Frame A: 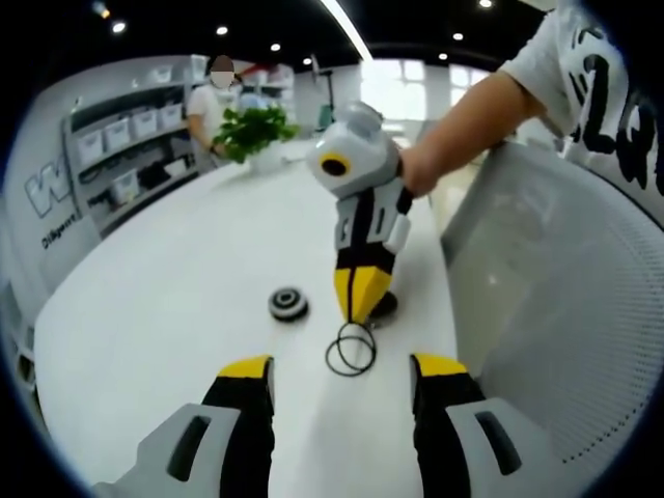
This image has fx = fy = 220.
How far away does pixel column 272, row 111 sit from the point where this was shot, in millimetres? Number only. 702
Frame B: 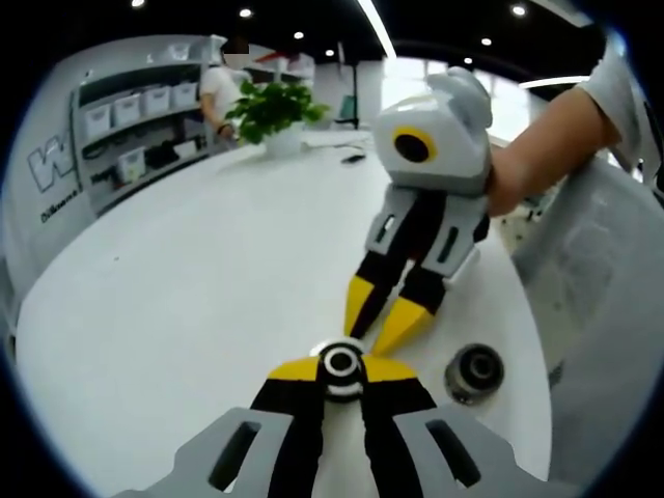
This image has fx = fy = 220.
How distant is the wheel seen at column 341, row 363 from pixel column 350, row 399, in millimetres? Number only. 25
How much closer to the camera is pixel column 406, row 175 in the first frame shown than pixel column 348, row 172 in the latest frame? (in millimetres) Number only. 301
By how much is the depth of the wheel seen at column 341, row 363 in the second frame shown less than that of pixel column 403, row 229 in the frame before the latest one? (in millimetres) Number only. 55
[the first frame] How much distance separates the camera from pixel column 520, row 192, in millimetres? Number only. 192
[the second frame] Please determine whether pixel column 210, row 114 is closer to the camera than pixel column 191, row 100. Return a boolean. True
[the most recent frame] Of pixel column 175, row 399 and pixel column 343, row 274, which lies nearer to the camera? pixel column 175, row 399
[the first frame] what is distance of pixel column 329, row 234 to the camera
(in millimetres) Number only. 363
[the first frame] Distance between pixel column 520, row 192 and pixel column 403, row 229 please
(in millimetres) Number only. 176
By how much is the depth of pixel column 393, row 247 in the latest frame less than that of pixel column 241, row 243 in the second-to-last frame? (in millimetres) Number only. 210
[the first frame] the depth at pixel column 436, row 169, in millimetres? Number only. 226
